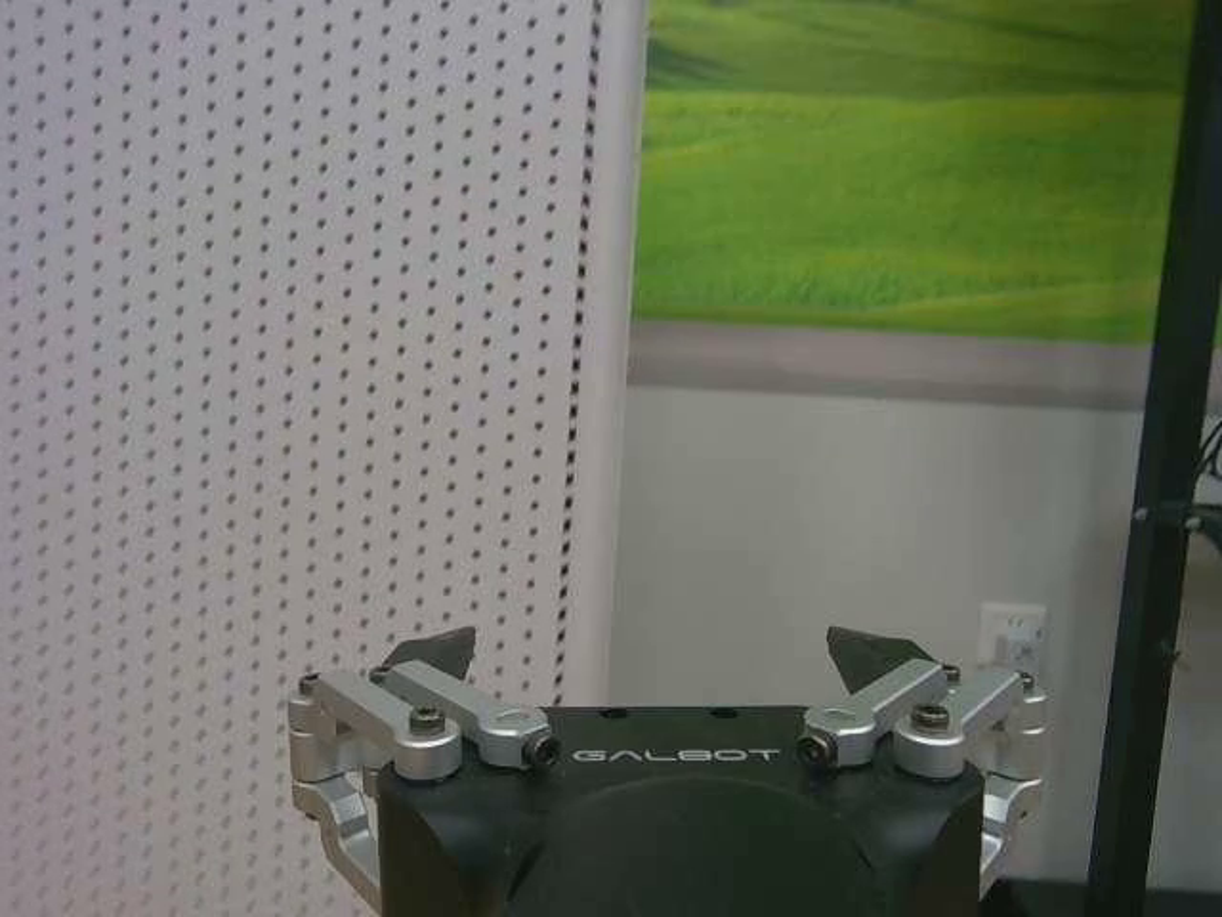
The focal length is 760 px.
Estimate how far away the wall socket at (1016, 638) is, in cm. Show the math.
Physical size ≈ 7.9 cm
Edge pixels: (981, 636), (1045, 641)
Apparent size = √((1045 − 981)² + (641 − 636)²) = 64 px
Depth = focal length × physical size / apparent size = 760 × 7.9 / 64 = 93.8 cm
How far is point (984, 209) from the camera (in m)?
0.942
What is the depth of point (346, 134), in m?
0.442
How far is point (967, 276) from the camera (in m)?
0.950
